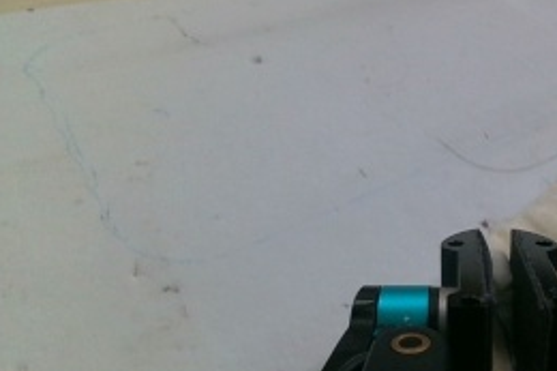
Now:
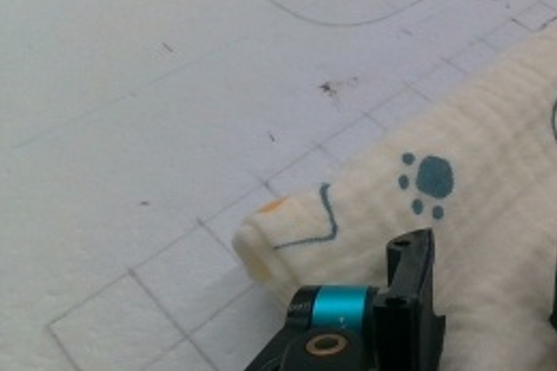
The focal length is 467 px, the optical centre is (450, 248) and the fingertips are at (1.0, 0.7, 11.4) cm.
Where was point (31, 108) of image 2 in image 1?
[264, 212]
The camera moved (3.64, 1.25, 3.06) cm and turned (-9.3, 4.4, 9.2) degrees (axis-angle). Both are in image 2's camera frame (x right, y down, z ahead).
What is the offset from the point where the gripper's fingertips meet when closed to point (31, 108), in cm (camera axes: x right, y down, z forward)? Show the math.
Same point in image 1: (264, 212)
Lens distortion: small
With the camera's turn undone = (264, 212) rotated by (9.3, -4.4, -9.2) degrees = (207, 167)
Disparity in x = 207 - 31 = 176 px
Pixels from centre = 207 - 450 = -243 px
Depth = (focal length * move right - pixels from centre * move ahead) / disparity = (467 * 3.64 - (-243) * 3.06) / 176 = (1699.88 - (-743.58)) / 176 = 2443.46 / 176 = 13.9 cm
Right of the camera = (x - centre x) * depth / focal length = (31 - 450) * 13.9 / 467 = -12.5 cm
Down from the camera = (y - centre y) * depth / focal length = (108 - 248) * 13.9 / 467 = -4.2 cm
From the fingertips = (right, down, depth) - fingertips = (-12.5, -4.2, 13.9) - (1.0, 0.7, 11.4) = (-13.5, -4.9, 2.5) cm
If I closed now, would that point be between the fingertips? no
